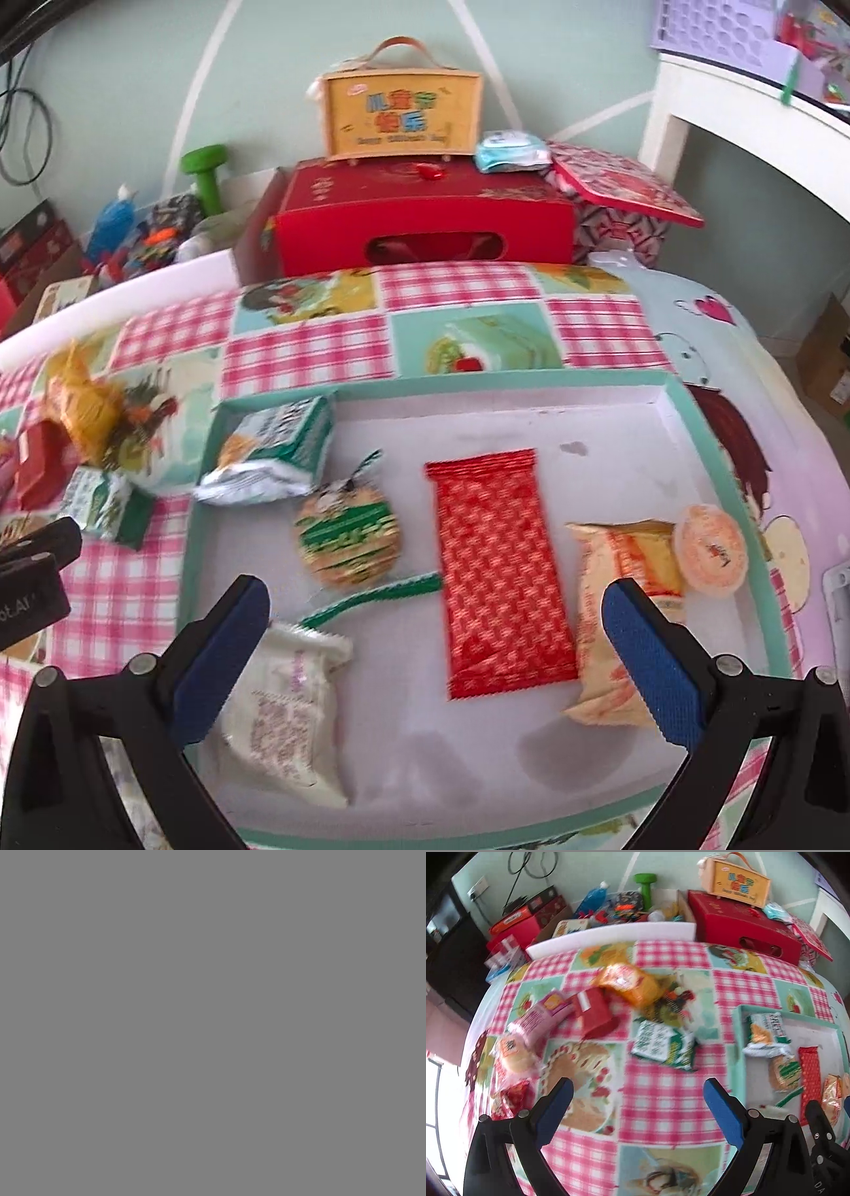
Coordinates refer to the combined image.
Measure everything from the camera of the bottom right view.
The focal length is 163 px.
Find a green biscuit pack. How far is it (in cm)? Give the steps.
Position in the image: (663, 1046)
Edges: (635, 1036), (695, 1053)
Apparent size = sqrt((695 - 635)^2 + (1053 - 1036)^2) = 62 px
Real size: about 6.8 cm
Distance = focal length * real size / apparent size = 163 * 6.8 / 62 = 17.9 cm
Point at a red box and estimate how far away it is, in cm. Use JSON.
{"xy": [593, 1016], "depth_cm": 19.6}
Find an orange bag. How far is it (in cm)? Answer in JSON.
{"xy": [630, 985], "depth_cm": 18.4}
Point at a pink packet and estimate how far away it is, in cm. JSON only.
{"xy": [540, 1018], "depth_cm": 18.7}
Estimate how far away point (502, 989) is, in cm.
28.6
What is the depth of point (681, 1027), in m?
0.205
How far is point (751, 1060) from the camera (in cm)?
16.9
